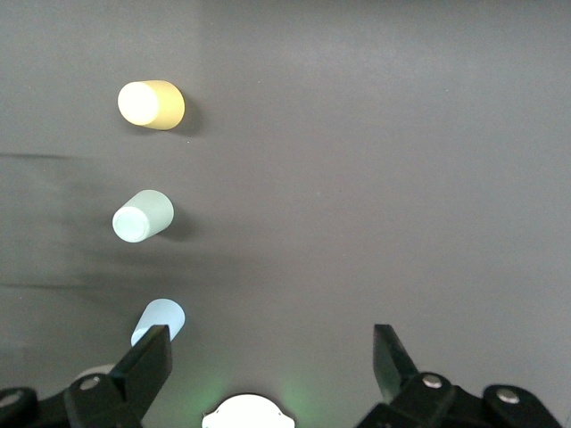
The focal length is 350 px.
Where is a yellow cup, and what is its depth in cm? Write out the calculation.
Position in the image: (149, 102)
Opposite edges: (151, 80), (151, 127)
Size in pixels = 127 − 80 = 47 px
True size ≈ 6.5 cm
Depth = focal length × true size / size in pixels = 350 × 6.5 / 47 = 48.4 cm
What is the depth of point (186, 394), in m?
0.702
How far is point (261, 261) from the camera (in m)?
0.623
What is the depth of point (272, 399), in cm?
70.6
